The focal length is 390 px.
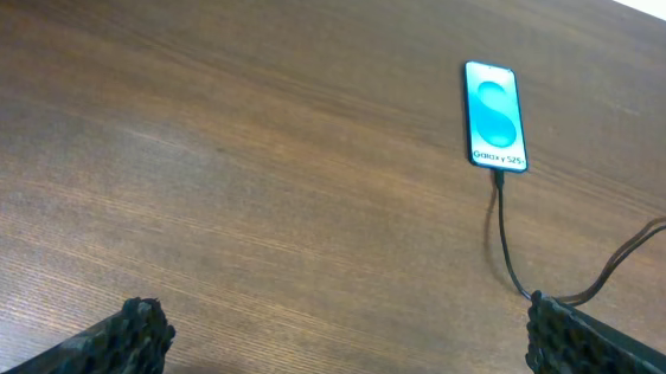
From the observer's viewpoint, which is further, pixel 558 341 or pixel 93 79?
pixel 93 79

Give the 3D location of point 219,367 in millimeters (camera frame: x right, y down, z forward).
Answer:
(-94, 151, 327)

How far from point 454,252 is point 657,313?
0.26m

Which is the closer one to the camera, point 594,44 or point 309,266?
point 309,266

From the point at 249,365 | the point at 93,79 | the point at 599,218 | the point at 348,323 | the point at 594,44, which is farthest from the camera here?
the point at 594,44

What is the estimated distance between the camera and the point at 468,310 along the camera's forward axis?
385 millimetres

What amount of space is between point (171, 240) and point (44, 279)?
10.0 cm

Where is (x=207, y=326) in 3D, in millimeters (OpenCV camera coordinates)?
(-107, 120, 337)

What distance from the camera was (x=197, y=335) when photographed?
33.3cm

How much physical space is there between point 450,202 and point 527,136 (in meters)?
0.16

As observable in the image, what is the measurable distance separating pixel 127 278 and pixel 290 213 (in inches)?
6.04

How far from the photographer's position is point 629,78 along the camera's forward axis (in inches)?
22.55

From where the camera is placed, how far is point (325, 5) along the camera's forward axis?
0.51m

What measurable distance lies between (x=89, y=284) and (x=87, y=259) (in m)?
0.02

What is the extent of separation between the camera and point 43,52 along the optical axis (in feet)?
1.33

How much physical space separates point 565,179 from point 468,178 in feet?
0.46

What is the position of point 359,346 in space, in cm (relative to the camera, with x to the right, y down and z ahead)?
(2.5, 14.6, 35.3)

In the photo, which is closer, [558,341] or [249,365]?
[558,341]

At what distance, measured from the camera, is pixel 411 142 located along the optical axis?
44.9cm

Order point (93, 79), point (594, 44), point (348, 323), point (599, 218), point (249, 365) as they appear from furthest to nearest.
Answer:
point (594, 44)
point (599, 218)
point (93, 79)
point (348, 323)
point (249, 365)

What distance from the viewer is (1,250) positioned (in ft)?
1.09

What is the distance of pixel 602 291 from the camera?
1.386 ft

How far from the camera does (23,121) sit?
0.38 metres
